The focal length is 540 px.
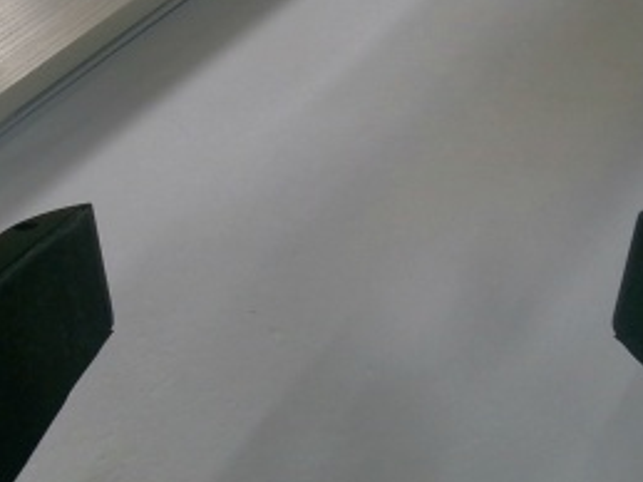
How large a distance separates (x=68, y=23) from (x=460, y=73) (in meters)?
0.16

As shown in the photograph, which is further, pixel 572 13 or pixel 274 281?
pixel 572 13

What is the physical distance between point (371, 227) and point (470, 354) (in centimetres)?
4.9

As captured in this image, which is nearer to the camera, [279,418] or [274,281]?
[279,418]

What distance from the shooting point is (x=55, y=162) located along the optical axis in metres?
0.20

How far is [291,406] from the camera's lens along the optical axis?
14.0 centimetres

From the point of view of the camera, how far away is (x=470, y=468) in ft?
0.42

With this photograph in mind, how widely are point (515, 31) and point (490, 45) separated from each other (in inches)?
0.50

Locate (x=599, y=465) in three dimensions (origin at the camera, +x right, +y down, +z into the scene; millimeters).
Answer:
(65, 52, 124)

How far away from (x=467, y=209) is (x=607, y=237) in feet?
0.13

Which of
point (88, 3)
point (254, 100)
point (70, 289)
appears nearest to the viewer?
point (70, 289)

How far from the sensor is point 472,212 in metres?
0.17

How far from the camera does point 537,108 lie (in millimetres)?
184

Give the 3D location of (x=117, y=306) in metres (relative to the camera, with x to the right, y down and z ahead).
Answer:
(-0.062, 0.020, 0.164)

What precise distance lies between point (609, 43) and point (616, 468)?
149 mm

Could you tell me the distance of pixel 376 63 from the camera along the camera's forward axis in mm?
206

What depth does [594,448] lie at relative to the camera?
0.412 feet

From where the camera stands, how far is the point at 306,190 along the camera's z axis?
178mm

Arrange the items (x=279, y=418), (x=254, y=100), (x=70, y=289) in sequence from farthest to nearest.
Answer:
(x=254, y=100)
(x=279, y=418)
(x=70, y=289)

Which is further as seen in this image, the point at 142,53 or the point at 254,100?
the point at 142,53

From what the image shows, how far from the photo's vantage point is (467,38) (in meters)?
0.21

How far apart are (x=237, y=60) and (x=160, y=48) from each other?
0.04 meters

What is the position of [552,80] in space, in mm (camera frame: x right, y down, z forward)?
(82, -57, 190)
